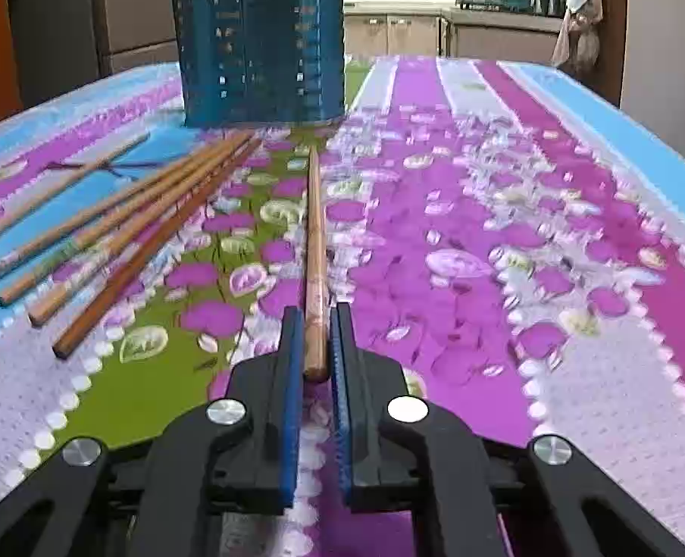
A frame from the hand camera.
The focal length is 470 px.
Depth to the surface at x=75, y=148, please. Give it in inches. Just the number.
13.9
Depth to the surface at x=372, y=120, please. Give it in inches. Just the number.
14.9
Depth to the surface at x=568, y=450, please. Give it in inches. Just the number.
2.8
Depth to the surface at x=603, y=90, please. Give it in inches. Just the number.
52.0
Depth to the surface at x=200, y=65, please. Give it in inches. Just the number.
13.7
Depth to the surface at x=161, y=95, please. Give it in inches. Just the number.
20.4
